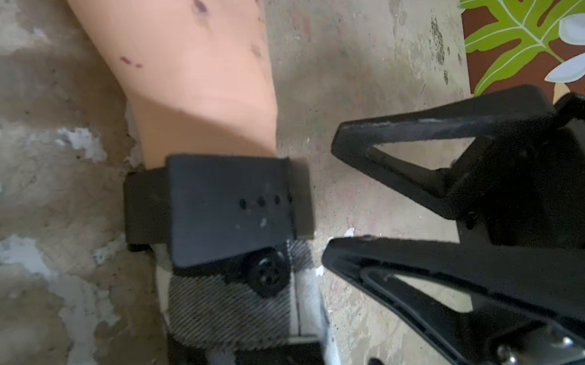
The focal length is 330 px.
**Which of these is closer to the viewer: the spot at (172, 234) or the spot at (147, 53)? Reply in plain English.**
When the spot at (172, 234) and the spot at (147, 53) are compared by distance to the camera, the closer is the spot at (172, 234).

**Estimate depth: the spot at (209, 67). Reply in plain English.**
Measured from the camera, the spot at (209, 67) is 10.0 centimetres away.

**How distant is the spot at (263, 83) from the spot at (209, 67)? Reply in plain English.**
As the crow flies, the spot at (209, 67) to the spot at (263, 83) is 2.3 centimetres.

**Need depth of the spot at (263, 83) from the camera. Reply in plain English.**
By my estimate, the spot at (263, 83) is 11.7 centimetres from the camera.

**Is the spot at (9, 212) less than 4.5 centimetres out from the lens? Answer yes or no.**
no

**Quick one: depth of the spot at (239, 336)? Reply in plain English.**
The distance between the lens and the spot at (239, 336) is 8.7 centimetres.

**Are the camera and the spot at (575, 165) less than 25 centimetres apart? Answer yes or no.**
yes

